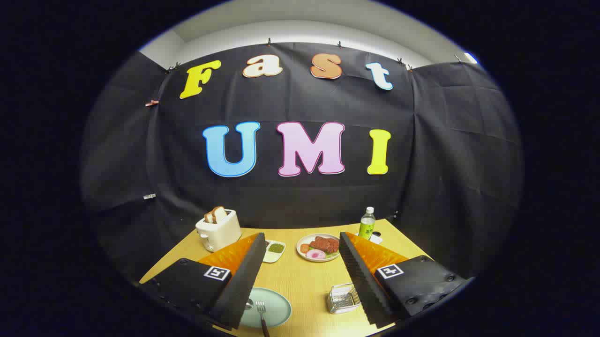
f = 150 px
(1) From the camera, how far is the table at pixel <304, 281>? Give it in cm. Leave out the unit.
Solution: 40.2
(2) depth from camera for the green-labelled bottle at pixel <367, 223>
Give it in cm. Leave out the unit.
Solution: 56.9
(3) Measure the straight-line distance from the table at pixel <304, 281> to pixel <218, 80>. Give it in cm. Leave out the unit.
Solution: 126.2
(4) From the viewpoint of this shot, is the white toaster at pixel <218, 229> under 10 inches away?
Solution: Nope
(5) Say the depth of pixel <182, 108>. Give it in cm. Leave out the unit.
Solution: 67.7
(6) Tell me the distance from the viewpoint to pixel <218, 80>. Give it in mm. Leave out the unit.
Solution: 677
